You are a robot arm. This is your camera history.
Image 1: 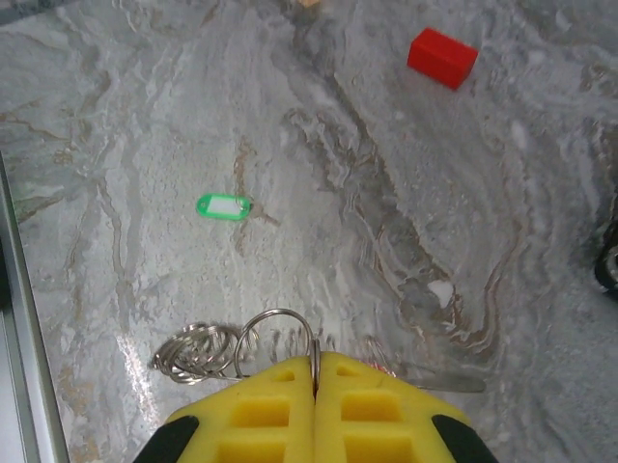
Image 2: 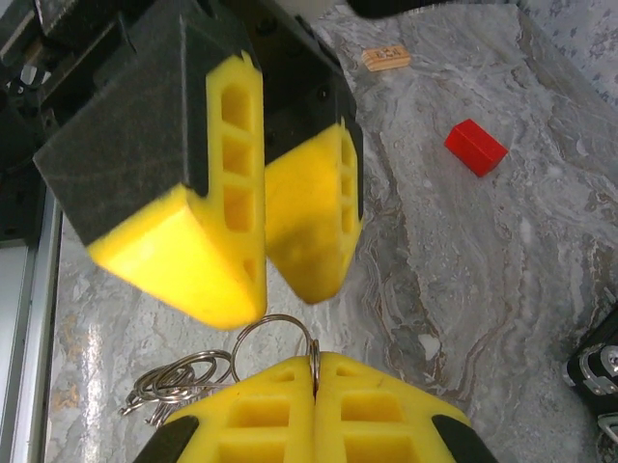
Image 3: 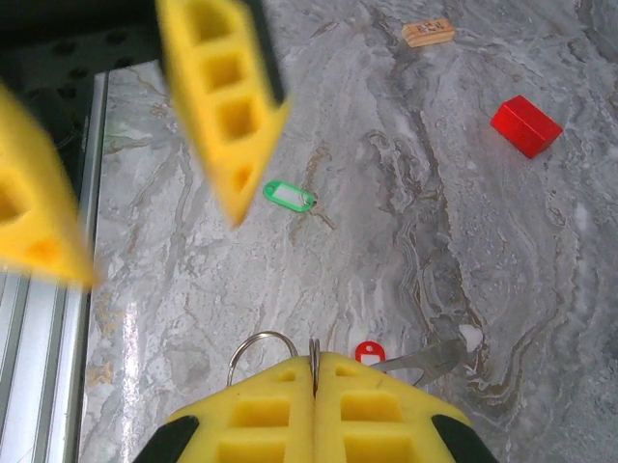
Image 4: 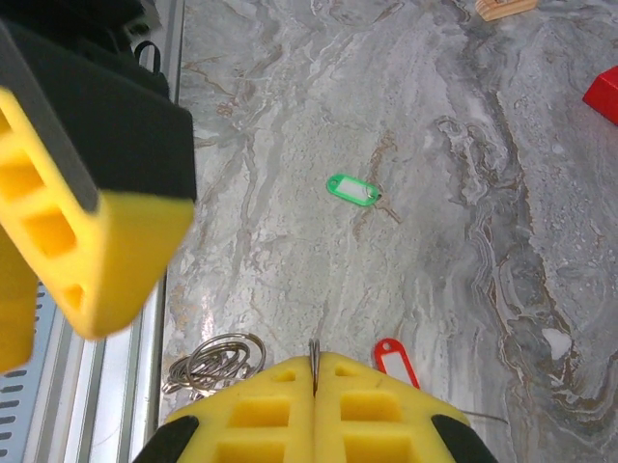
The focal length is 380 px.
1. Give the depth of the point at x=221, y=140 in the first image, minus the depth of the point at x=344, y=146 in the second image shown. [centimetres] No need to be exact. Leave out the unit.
23
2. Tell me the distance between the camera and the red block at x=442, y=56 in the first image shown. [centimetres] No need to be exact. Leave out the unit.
36
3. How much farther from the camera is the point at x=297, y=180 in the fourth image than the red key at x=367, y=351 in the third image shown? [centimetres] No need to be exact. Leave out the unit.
7
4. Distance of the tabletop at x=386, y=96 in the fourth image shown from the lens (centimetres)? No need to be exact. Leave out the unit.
40
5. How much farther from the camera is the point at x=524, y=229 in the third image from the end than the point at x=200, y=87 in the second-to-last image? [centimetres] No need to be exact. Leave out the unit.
30
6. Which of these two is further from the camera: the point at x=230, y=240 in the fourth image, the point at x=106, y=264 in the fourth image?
point at x=230, y=240 in the fourth image
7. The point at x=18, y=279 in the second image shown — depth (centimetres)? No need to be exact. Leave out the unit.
31
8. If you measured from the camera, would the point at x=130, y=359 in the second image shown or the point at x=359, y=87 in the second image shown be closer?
point at x=130, y=359 in the second image shown
